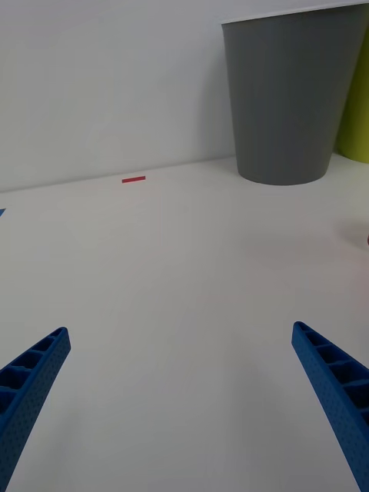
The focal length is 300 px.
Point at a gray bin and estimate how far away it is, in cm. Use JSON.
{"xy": [288, 93], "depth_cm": 40.7}
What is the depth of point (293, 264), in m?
0.326
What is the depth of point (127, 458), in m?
0.186
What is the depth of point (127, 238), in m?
0.409
